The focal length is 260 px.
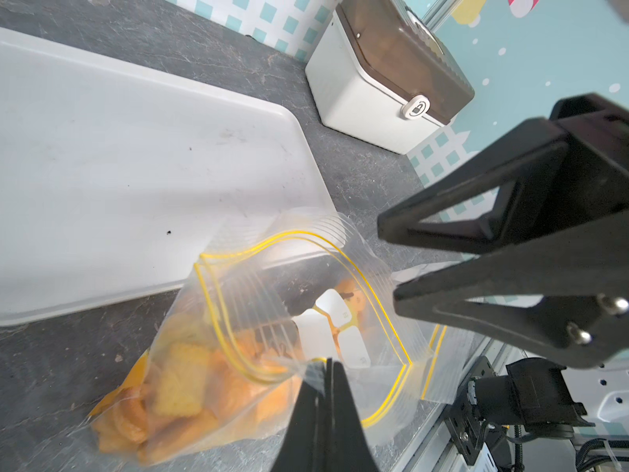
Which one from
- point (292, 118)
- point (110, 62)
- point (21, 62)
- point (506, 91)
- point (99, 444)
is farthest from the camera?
point (506, 91)

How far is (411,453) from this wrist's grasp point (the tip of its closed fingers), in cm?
33.4

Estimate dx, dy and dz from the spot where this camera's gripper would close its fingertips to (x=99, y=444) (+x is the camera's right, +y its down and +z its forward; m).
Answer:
(-0.143, 0.079, 0.083)

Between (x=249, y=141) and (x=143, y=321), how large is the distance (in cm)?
26.8

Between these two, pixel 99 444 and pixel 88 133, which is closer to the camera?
pixel 99 444

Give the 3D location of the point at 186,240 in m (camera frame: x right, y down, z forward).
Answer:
(-0.133, 0.004, 0.280)

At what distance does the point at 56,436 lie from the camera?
18.0cm

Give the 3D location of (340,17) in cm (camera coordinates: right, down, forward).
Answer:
(4.9, -38.8, 48.9)

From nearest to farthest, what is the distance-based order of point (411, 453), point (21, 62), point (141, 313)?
1. point (141, 313)
2. point (21, 62)
3. point (411, 453)

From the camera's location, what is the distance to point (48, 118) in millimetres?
254

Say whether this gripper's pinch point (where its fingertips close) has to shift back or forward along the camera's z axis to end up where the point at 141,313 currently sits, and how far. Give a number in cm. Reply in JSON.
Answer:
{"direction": "forward", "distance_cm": 13.7}

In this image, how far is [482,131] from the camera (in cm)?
64.9

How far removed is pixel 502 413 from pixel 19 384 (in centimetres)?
54.2

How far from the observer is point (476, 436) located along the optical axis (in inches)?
15.53

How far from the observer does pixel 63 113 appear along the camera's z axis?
264mm

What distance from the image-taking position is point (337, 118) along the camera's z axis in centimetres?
53.5

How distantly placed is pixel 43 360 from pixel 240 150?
285 mm

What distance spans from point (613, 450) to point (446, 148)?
71.0cm

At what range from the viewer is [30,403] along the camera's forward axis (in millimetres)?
180

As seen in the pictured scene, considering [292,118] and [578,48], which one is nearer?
[292,118]

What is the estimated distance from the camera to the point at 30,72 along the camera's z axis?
10.30 inches

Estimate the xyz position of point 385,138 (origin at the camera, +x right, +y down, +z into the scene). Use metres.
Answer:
(0.174, -0.222, 0.629)

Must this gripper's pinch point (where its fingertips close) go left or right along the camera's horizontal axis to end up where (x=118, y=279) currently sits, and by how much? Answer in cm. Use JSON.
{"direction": "left", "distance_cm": 17.1}

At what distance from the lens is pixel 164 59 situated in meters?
0.375

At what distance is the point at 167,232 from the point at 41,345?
0.385 ft

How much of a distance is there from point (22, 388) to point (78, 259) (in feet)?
0.283

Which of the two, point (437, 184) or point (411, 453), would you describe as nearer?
point (437, 184)
